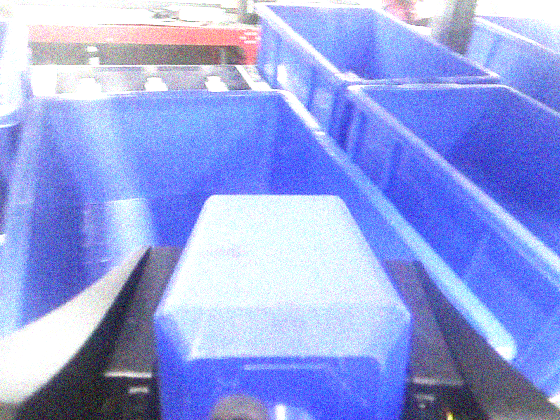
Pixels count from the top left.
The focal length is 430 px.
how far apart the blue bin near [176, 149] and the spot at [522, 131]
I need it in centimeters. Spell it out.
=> sixty-two centimetres
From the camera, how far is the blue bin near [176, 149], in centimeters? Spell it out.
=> sixty-four centimetres
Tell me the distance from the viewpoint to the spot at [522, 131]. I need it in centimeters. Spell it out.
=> seventy-nine centimetres
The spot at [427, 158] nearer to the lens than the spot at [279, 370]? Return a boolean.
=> false
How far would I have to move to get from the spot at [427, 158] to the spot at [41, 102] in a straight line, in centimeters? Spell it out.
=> forty-eight centimetres
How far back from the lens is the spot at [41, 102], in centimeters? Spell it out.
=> fifty-four centimetres
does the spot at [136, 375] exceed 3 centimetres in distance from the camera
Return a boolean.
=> true
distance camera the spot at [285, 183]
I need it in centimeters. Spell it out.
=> sixty-six centimetres
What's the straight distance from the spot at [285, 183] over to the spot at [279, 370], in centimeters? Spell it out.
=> fifty-nine centimetres
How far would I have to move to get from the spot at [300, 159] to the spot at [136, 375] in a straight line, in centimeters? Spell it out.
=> fifty-three centimetres
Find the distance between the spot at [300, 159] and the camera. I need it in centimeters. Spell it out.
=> sixty centimetres
